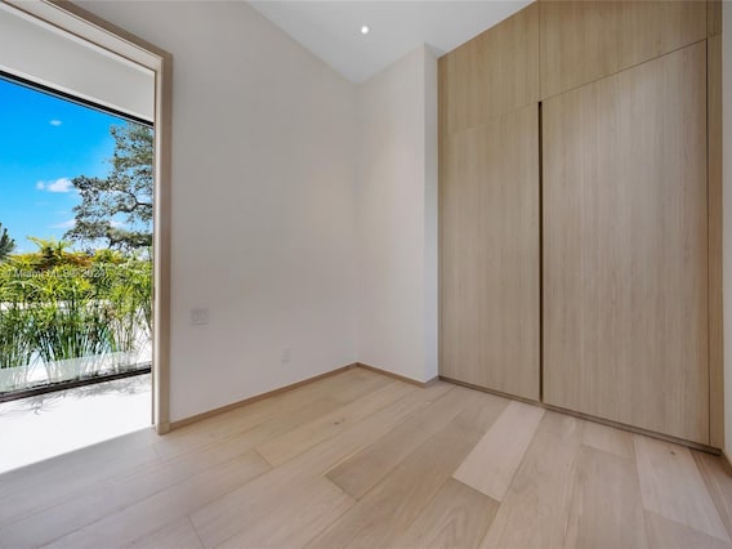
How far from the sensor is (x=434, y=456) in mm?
1640

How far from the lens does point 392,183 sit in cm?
286

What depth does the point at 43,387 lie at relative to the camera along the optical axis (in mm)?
2271

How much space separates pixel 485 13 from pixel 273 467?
3.44m

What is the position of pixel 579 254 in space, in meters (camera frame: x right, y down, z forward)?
(1.45, -0.14, 2.08)

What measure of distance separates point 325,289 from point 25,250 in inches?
92.9

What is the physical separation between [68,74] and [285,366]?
115 inches

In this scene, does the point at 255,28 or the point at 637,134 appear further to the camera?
the point at 255,28

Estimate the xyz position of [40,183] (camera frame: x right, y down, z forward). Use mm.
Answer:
(-2578, -716, 2194)

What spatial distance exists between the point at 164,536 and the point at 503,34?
3714 mm

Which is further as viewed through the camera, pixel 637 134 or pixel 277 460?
pixel 637 134

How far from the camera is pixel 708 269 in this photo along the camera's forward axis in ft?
5.64

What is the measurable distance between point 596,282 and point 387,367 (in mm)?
1805

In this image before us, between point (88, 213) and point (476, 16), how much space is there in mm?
3605

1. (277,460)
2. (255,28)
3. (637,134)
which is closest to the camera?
(277,460)

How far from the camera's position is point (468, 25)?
7.99ft

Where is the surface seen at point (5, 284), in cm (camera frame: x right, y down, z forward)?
(-272, 7, 207)

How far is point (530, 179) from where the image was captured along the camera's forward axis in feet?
7.45

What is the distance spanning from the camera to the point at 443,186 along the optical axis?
2753 millimetres

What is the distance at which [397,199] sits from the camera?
9.25ft

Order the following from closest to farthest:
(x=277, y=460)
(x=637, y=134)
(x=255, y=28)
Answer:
1. (x=277, y=460)
2. (x=637, y=134)
3. (x=255, y=28)

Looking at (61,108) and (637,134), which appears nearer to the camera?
(637,134)

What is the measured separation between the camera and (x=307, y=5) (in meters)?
2.23
